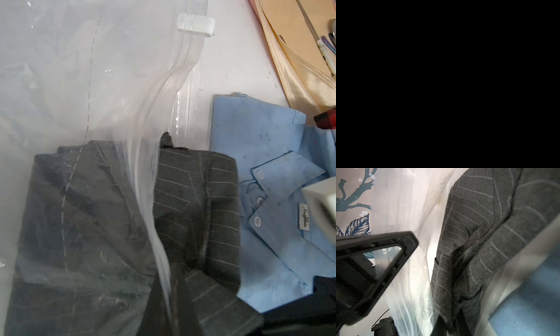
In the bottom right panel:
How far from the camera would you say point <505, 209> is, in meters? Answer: about 0.077 m
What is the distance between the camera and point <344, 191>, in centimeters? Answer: about 48.7 cm
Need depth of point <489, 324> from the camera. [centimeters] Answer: about 13.6 cm
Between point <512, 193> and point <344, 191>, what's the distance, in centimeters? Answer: about 75.7 cm
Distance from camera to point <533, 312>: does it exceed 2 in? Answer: yes
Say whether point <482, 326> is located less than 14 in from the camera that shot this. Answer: yes
